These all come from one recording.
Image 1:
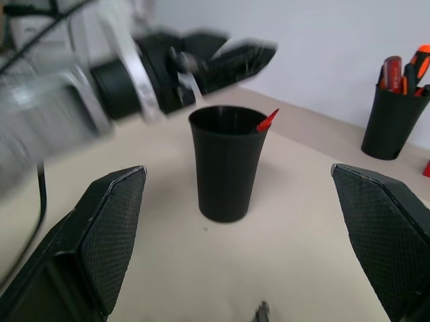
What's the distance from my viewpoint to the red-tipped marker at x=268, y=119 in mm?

256 millimeters

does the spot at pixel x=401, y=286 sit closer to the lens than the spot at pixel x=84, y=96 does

yes

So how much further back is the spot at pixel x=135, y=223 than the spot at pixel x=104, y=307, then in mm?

26 millimeters

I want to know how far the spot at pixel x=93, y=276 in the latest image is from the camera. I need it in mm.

61 millimeters

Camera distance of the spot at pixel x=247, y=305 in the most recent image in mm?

207 millimeters

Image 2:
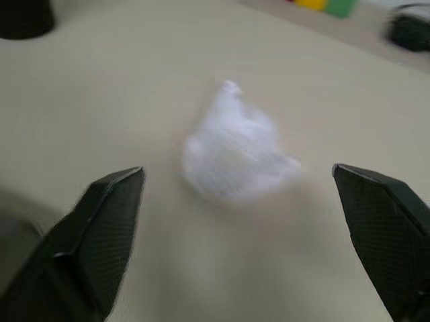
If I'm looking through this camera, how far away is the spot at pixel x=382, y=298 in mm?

70 millimeters

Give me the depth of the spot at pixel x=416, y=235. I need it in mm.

59 millimeters

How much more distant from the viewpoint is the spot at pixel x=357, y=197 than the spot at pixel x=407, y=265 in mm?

23 millimeters

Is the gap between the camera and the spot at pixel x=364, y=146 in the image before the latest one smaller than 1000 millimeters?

yes

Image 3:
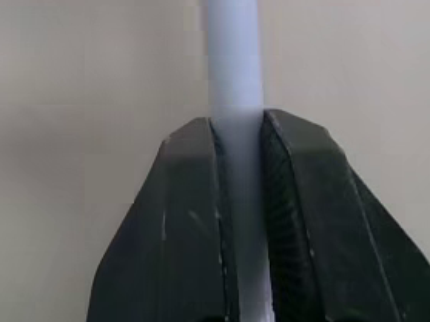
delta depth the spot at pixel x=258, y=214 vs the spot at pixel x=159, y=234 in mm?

22 millimeters

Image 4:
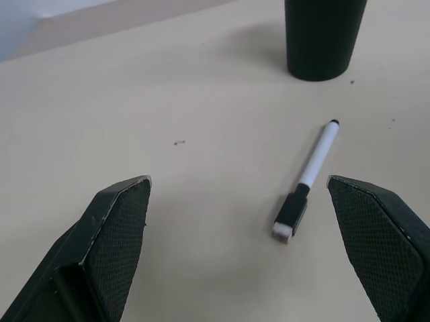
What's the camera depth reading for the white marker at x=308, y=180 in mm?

169 millimeters

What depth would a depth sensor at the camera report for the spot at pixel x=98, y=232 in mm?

62 millimeters

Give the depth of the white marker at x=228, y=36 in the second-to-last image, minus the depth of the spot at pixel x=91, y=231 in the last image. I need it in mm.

30 millimeters

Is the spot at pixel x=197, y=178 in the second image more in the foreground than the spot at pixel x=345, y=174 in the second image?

no

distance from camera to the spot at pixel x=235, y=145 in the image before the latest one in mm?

92 millimeters

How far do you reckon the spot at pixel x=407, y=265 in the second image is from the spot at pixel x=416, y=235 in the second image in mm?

8 millimeters

